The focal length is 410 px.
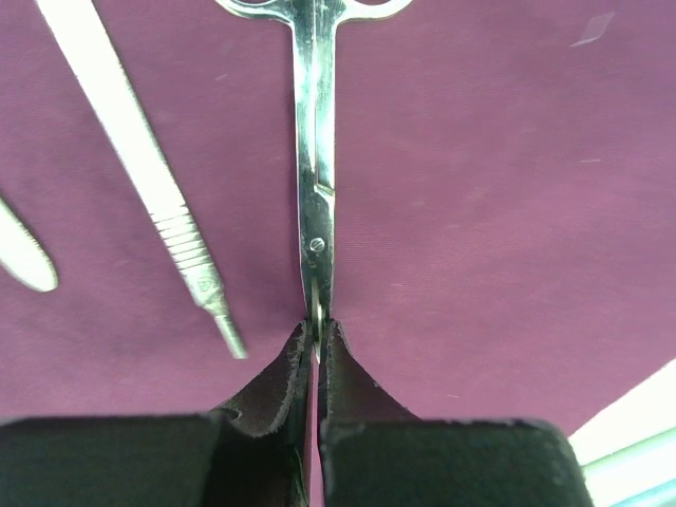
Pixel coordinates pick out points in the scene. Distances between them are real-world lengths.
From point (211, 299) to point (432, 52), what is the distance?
4.02 inches

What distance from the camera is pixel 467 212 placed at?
0.141 meters

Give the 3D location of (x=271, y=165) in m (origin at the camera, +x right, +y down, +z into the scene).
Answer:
(-0.021, -0.026, 0.118)

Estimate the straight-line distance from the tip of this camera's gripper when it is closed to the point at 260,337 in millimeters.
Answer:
25

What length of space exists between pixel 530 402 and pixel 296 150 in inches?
7.48

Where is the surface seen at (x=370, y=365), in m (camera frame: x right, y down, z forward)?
(0.011, 0.047, 0.176)

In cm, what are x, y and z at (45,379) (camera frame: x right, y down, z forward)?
(-10.6, 4.4, 14.4)

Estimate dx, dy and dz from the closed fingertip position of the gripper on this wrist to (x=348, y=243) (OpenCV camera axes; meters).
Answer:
(0.009, -0.029, -0.010)

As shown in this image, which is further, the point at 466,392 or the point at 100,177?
the point at 466,392

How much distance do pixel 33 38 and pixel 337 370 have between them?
0.101 m

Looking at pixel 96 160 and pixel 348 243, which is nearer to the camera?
pixel 96 160

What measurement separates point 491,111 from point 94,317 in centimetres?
14.2

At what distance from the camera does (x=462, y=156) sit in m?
0.129

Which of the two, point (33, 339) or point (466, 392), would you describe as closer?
point (33, 339)

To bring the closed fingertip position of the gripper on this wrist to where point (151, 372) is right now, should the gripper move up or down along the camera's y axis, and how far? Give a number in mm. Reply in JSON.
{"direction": "down", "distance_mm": 19}

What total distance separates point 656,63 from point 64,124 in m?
0.168

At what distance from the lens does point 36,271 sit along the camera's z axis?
0.396 ft

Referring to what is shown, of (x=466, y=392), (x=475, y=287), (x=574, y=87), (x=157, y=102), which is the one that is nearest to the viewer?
(x=157, y=102)

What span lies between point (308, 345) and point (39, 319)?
0.089 metres

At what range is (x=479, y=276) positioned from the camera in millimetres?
159

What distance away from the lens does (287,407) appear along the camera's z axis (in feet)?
0.247

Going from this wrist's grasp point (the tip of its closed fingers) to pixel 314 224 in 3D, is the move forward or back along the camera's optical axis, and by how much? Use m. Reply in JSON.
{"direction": "back", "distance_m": 0.019}

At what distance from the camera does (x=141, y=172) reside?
111 mm

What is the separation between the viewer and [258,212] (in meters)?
0.125

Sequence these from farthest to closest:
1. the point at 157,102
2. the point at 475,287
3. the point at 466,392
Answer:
the point at 466,392, the point at 475,287, the point at 157,102

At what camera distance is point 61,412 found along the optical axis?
0.155m

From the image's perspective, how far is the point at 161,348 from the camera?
147mm
